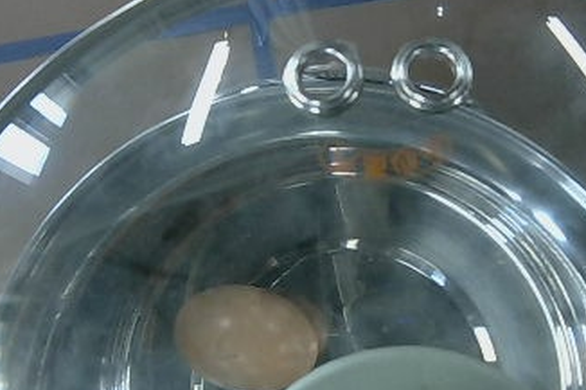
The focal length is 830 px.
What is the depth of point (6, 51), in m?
0.420
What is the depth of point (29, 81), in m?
0.212
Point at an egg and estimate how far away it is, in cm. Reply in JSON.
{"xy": [248, 338], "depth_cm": 29.6}
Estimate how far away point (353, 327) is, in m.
0.304
